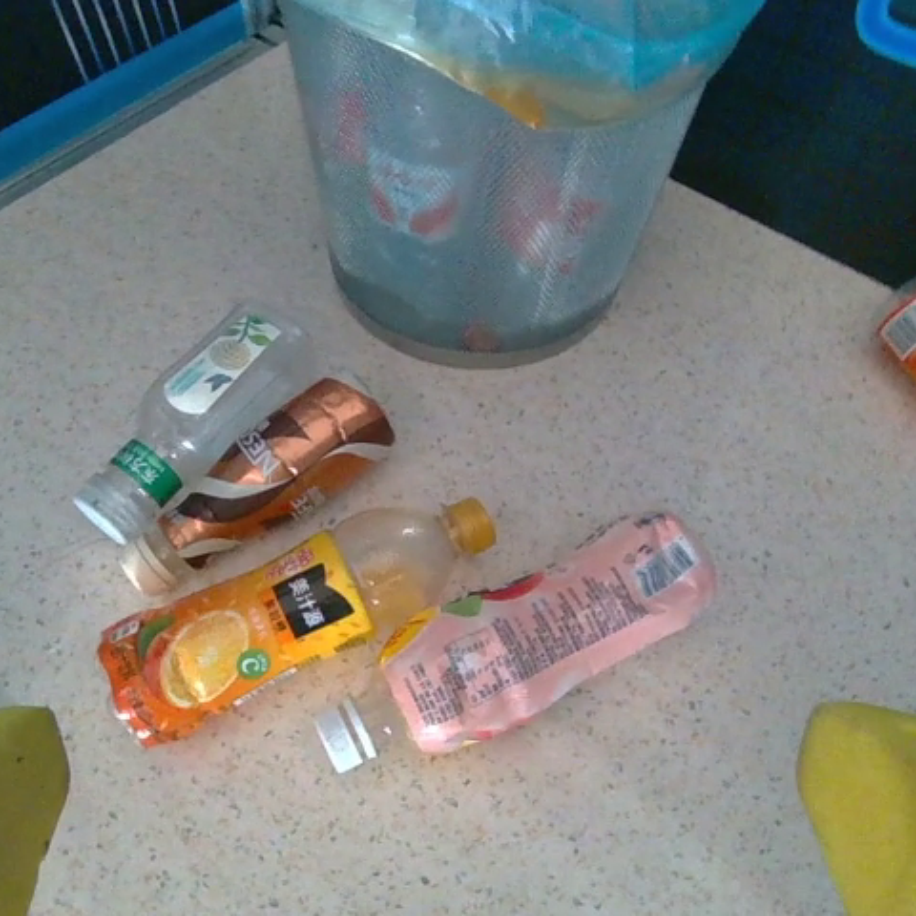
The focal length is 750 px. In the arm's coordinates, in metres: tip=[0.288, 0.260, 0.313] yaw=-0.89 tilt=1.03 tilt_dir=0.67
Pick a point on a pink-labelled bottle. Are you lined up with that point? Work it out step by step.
Pink-labelled bottle: at (481, 663)
Where the gripper would land if it went straight down: (419, 890)
Gap right in the image: about 0.028 m
Gap up in the image: about 0.088 m
Image right, in the arm's axes = (cos(yaw), sin(yaw)) = (cos(-0.89), sin(-0.89)) = (0.629, -0.777)
Image up, in the arm's axes = (-sin(yaw), cos(yaw)) = (0.777, 0.629)
Move = gap right * image right + gap up * image up = 0.028 * (0.629, -0.777) + 0.088 * (0.777, 0.629) = (0.086, 0.034) m
New position = tip + move = (0.288, 0.260) + (0.086, 0.034) = (0.374, 0.294) m
Length of the move = sqrt(0.086^2 + 0.034^2) = 0.092 m
Lined up (within 0.02 m)? 0.092 >= 0.02, so no
